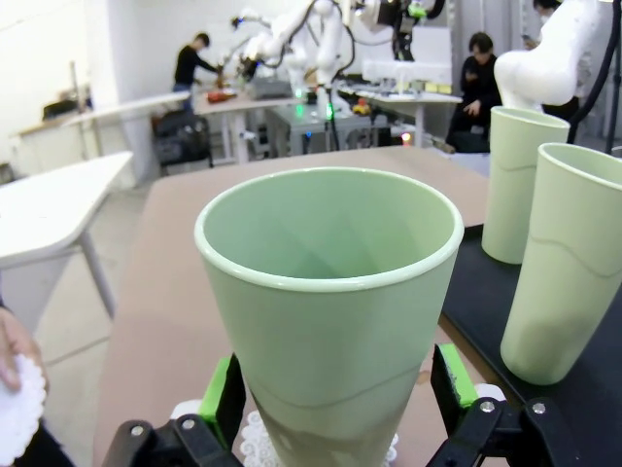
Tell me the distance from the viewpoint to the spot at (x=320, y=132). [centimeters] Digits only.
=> 202.6
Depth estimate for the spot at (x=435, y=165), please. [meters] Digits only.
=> 0.654
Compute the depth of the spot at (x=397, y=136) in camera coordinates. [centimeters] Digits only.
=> 253.6
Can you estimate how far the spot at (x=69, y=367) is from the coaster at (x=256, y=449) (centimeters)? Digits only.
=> 151.9
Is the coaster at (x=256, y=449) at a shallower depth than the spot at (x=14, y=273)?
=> yes
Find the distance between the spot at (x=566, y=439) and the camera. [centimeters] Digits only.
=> 6.8
